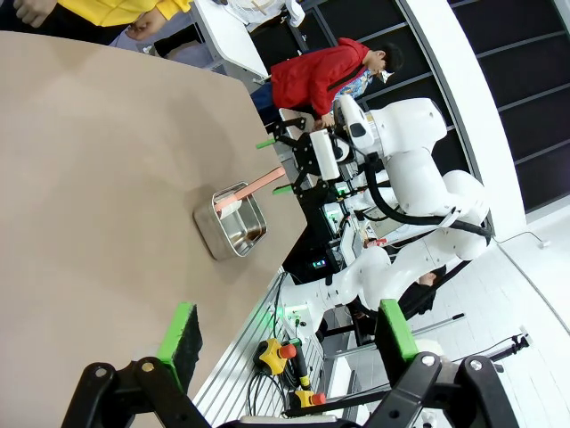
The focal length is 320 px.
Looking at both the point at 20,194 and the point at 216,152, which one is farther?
the point at 216,152

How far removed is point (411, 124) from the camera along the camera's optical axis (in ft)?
1.670

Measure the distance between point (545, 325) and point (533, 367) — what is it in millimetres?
536

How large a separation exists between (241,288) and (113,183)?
332mm

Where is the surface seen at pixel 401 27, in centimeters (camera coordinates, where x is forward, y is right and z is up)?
(378.0, 163.8, 268.6)

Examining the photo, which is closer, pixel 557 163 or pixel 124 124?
pixel 124 124

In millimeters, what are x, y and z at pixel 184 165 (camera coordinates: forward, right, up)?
(608, -195, 105)

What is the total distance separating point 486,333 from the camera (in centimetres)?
276.3

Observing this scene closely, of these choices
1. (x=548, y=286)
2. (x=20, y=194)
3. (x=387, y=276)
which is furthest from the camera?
(x=548, y=286)

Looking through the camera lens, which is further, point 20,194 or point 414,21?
point 414,21

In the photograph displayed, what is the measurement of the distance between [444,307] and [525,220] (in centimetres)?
211.2

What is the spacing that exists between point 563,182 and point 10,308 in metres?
5.928

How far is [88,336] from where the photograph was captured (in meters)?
0.303

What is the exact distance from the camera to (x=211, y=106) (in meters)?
0.806

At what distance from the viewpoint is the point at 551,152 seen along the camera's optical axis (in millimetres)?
3680

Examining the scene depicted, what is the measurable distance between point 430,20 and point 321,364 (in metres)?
4.420

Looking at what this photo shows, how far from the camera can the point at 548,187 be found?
3.867 m

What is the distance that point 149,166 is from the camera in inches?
19.99

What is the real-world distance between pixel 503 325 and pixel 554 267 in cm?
108.4

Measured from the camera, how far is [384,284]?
3.129 feet

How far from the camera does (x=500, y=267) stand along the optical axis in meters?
3.567

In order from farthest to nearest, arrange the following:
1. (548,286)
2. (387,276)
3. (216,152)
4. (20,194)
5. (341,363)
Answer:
(548,286) > (341,363) > (387,276) > (216,152) > (20,194)

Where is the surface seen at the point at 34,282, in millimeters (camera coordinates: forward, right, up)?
(263, -262, -66)
